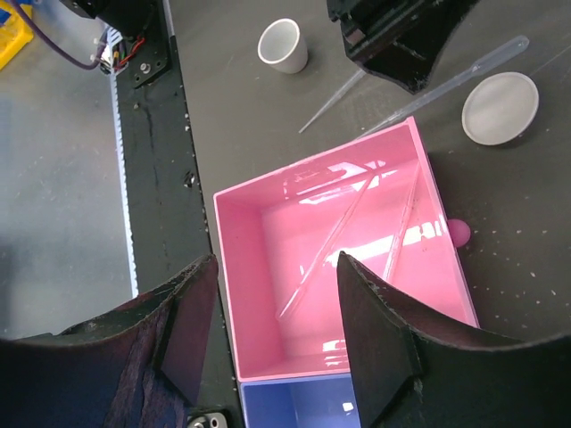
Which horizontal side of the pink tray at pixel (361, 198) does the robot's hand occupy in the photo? Left
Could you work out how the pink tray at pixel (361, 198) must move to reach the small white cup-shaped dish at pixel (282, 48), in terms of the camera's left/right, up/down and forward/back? Left by 69mm, up by 154mm and forward by 47mm
